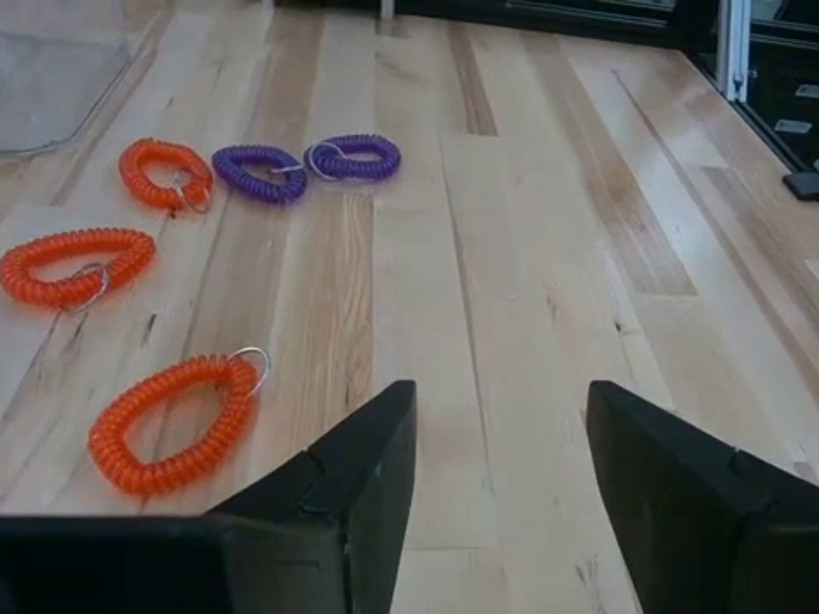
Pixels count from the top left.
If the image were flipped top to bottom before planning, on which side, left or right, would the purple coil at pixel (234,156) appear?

left

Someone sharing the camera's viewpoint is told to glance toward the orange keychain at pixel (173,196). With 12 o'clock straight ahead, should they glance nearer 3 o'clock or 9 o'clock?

9 o'clock

